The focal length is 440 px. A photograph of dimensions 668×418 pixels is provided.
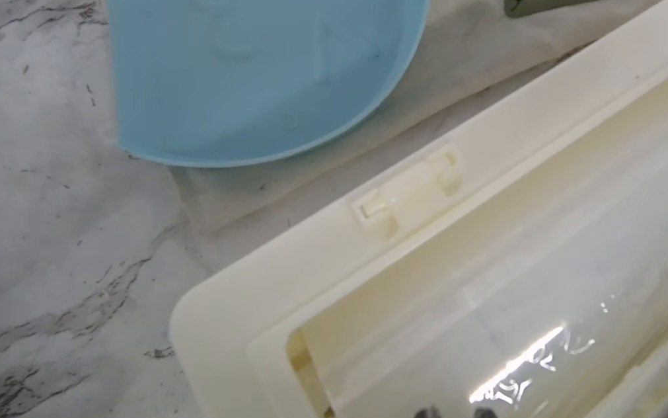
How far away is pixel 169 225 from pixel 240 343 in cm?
10.6

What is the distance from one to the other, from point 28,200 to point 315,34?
0.125 m

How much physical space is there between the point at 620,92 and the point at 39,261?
0.210 metres

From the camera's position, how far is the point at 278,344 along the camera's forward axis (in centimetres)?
10.2

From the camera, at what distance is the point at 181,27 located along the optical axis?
0.663 ft

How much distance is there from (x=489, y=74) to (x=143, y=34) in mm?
145

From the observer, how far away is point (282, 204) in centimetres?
19.3

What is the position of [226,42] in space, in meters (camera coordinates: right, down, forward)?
(-0.042, -0.066, 0.200)

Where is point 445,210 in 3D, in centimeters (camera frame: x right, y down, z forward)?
(2.7, 0.0, 10.3)

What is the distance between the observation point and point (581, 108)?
10.0 cm

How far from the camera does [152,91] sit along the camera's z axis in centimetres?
19.7

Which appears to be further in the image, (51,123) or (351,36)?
(51,123)

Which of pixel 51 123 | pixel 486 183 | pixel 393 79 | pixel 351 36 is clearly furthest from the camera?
pixel 51 123

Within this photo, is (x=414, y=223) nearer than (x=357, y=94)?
Yes

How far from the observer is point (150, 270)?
0.195 metres

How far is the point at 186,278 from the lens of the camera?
0.632 feet

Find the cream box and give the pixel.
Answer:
(495, 198)

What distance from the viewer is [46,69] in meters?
0.218
